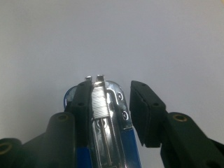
more distant: the spot at pixel [84, 106] or the stapler at pixel [107, 115]:
the stapler at pixel [107, 115]
the spot at pixel [156, 75] depth from viewpoint:
17 cm
the spot at pixel [99, 30] observed depth:
18 cm
distance from camera to the spot at pixel [175, 73]:
17 cm
the stapler at pixel [107, 115] → the spot at pixel [156, 75] length:
9 cm
the spot at pixel [192, 60] depth estimate:
18 cm
camera depth of the spot at pixel [101, 113]:
11 cm
